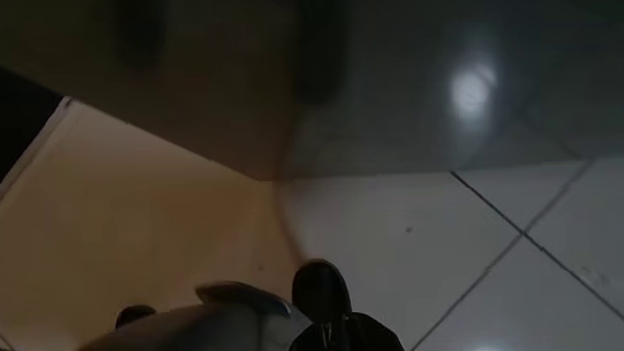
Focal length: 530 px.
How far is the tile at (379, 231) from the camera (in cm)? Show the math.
True span ≈ 15.5 cm
Opposite edges: (343, 271), (433, 173)
Apparent span = √((433 - 343)² + (271 - 173)²) = 133 px
Distance = focal length × true span / apparent span = 530 × 15.5 / 133 = 61.8 cm
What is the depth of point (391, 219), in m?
0.612
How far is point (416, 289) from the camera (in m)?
0.602
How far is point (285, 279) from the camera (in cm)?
63.7
